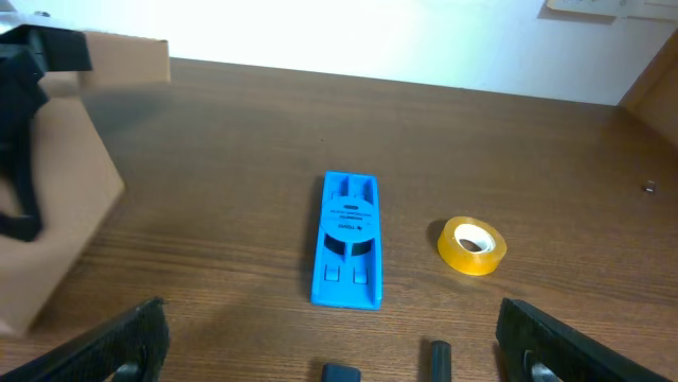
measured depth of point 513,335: 3.4 inches
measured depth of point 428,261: 11.9 inches
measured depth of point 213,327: 9.3 inches
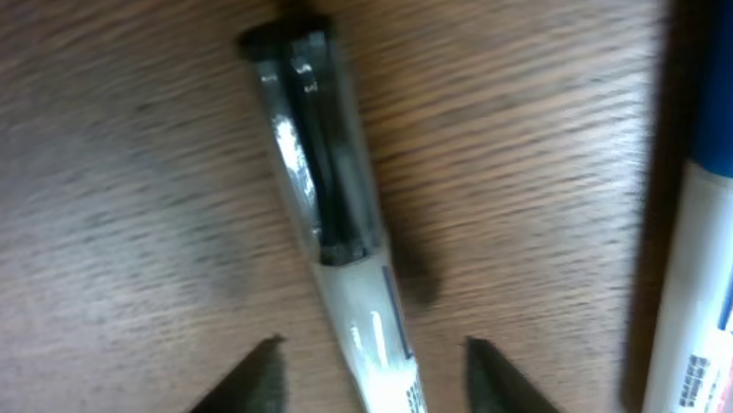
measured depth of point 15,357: 5.1 inches
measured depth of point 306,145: 2.7 inches
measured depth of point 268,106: 2.7 inches
